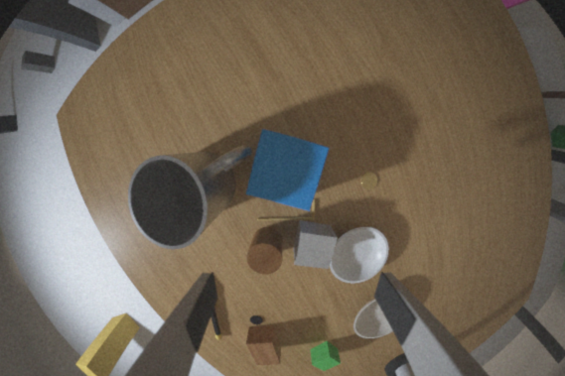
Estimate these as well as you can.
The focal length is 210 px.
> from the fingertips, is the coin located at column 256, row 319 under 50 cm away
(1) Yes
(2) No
1
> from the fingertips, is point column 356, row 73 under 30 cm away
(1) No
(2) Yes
2
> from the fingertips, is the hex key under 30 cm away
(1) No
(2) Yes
2
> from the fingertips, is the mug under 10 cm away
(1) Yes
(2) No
2
